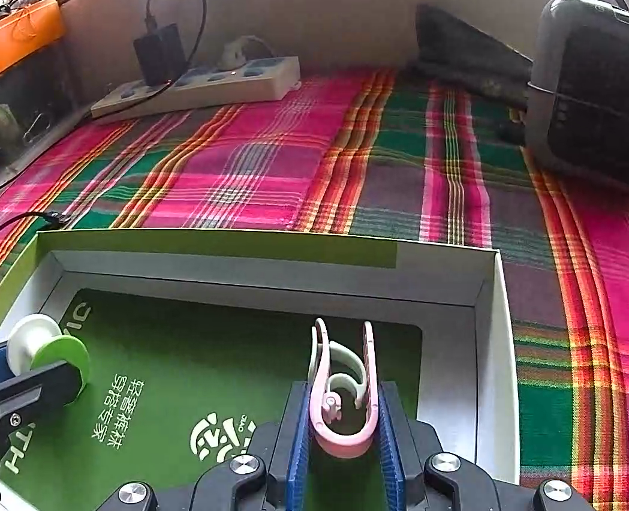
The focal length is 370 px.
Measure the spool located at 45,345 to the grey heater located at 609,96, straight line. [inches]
12.8 in

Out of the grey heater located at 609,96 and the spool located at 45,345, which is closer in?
The spool

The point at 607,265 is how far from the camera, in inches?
6.2 in

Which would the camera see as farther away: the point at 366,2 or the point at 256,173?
The point at 366,2

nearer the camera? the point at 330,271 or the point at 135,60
The point at 330,271

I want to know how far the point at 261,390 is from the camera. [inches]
5.2 in

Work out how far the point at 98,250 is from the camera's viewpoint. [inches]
6.8 in

